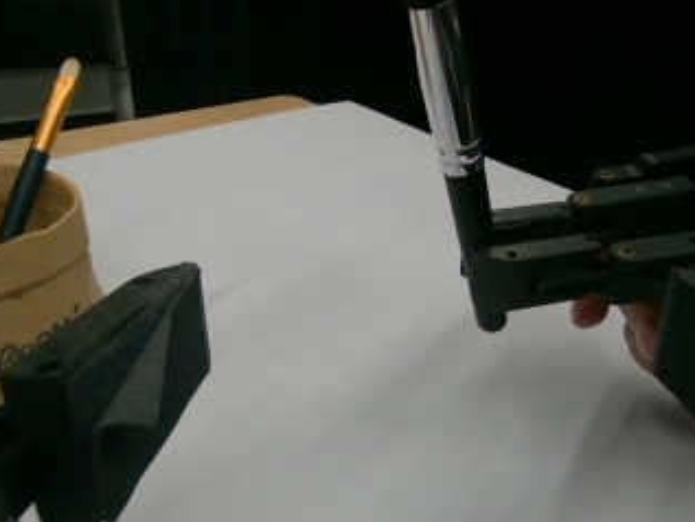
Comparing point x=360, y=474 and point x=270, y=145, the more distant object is point x=270, y=145.
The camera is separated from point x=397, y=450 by 20.5 cm.
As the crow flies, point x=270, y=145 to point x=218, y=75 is 198.8 cm.
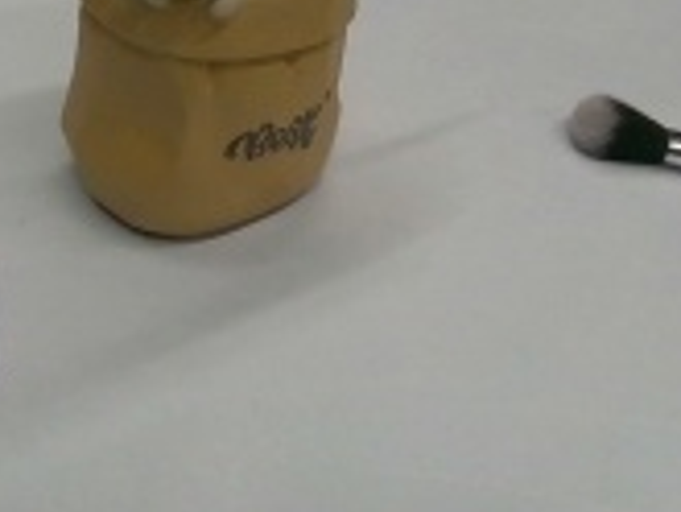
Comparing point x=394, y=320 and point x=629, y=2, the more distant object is point x=629, y=2.
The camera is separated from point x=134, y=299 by 24.4 cm.
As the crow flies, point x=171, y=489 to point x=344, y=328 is 6.8 cm.
